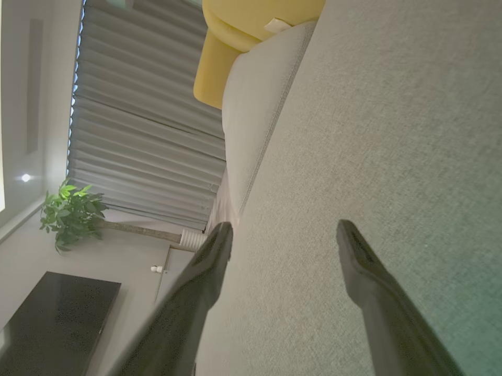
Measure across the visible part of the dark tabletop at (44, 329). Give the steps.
Actual size ≈ 76.1 cm
Opposite edges: (12, 316), (94, 349)
Size in pixels = √((94 − 12)² + (349 − 316)²) = 88 px
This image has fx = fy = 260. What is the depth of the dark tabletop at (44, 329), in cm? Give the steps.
Depth = focal length × actual size / size in pixels = 260 × 76.1 / 88 = 224.8 cm
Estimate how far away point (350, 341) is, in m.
0.16
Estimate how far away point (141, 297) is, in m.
2.91
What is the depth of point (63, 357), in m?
2.02
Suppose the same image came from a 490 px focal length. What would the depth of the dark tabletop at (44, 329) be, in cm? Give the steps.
Depth = focal length × actual size / size in pixels = 490 × 76.1 / 88 = 423.7 cm
